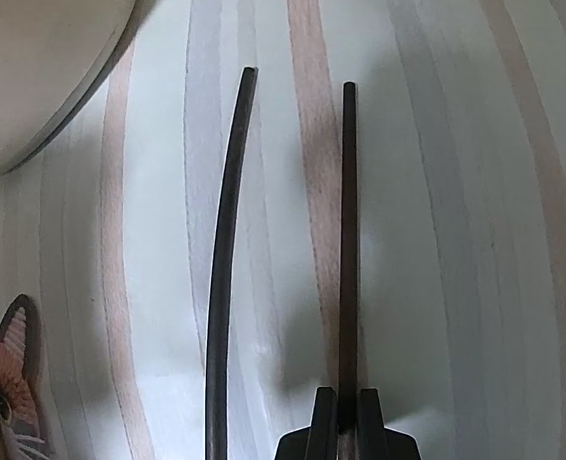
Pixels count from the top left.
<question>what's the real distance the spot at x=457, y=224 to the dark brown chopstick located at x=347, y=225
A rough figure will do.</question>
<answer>The dark brown chopstick located at x=347, y=225 lies at a distance from the spot at x=457, y=224 of about 4 cm.</answer>
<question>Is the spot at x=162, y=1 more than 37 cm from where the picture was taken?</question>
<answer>nope</answer>
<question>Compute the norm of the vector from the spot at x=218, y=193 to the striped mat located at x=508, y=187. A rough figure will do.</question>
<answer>Straight-line distance, the spot at x=218, y=193 to the striped mat located at x=508, y=187: 10 cm.</answer>
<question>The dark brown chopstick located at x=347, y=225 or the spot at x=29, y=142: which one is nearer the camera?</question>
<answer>Of the two, the dark brown chopstick located at x=347, y=225 and the spot at x=29, y=142, the one nearest the camera is the dark brown chopstick located at x=347, y=225.</answer>
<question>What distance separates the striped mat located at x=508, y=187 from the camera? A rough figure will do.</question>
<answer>The camera depth at the striped mat located at x=508, y=187 is 12 cm.</answer>
